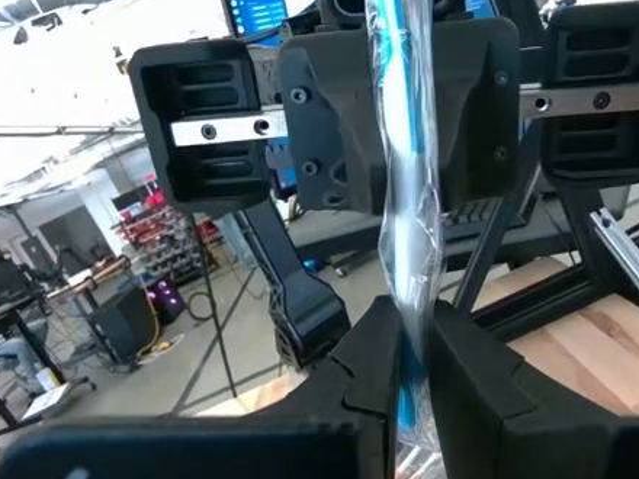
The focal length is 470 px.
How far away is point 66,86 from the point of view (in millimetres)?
4264

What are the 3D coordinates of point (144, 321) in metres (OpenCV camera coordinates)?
(-1.604, 0.760, 4.540)

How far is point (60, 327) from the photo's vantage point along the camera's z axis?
4599mm

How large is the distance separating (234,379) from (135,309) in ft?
6.035

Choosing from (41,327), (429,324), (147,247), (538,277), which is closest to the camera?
(429,324)

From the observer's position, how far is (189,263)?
5.347m

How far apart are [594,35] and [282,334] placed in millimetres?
459

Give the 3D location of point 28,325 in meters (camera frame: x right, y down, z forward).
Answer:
(-2.397, 0.717, 4.146)

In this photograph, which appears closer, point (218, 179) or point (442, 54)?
point (442, 54)

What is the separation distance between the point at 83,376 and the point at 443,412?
4.907 m

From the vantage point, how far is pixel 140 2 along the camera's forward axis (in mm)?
3946

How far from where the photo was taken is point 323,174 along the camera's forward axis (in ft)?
0.545

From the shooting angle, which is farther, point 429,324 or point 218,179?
point 218,179

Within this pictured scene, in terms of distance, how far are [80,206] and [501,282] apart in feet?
16.156

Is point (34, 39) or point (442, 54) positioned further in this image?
point (34, 39)

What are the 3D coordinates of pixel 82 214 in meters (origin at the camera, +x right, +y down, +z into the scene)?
(-2.306, -0.250, 4.849)

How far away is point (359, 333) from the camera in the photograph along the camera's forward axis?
85mm

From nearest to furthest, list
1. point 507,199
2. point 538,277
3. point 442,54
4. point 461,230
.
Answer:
1. point 442,54
2. point 507,199
3. point 538,277
4. point 461,230

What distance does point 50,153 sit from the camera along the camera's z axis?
4.670 m

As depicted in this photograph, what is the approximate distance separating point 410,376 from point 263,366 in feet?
10.063

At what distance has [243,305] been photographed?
4530mm

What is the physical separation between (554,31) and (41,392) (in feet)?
16.008

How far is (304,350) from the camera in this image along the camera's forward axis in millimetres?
551
